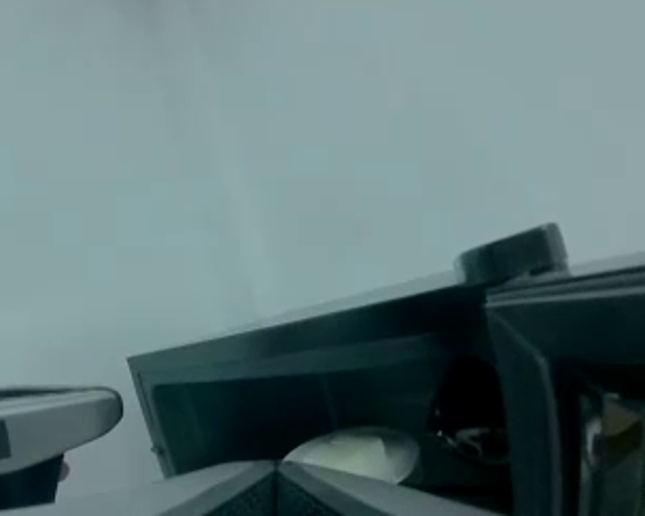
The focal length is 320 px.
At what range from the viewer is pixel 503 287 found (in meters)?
0.12

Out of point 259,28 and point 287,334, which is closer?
point 287,334

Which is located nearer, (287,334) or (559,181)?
(287,334)

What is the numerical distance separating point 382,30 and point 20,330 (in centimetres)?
99.5

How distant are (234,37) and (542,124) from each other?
0.86 meters

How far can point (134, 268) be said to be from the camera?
70.7 cm

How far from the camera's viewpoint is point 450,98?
629 millimetres

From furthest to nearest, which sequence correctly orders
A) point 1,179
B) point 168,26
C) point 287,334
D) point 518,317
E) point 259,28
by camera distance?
1. point 168,26
2. point 259,28
3. point 1,179
4. point 287,334
5. point 518,317

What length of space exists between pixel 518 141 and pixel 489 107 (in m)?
0.09

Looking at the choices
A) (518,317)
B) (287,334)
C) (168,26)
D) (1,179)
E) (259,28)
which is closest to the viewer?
(518,317)

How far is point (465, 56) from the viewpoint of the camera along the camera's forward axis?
608 mm

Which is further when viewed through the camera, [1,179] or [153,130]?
[153,130]

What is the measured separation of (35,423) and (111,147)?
865mm

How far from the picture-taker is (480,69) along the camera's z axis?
0.60 meters

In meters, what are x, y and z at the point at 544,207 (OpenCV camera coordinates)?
(0.416, -0.105, 0.557)

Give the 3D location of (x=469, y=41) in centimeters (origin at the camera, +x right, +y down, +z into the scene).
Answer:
(30.9, -45.4, 60.0)

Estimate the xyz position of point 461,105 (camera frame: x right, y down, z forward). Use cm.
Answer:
(28.2, -31.3, 62.0)

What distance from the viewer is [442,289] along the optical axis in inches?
6.31

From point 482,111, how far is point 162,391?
28.40 inches

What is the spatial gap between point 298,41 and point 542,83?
0.58 meters

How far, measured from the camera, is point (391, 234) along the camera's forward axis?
69.8cm

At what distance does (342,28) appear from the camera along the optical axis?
72.9 cm

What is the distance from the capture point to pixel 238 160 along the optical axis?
2.909ft
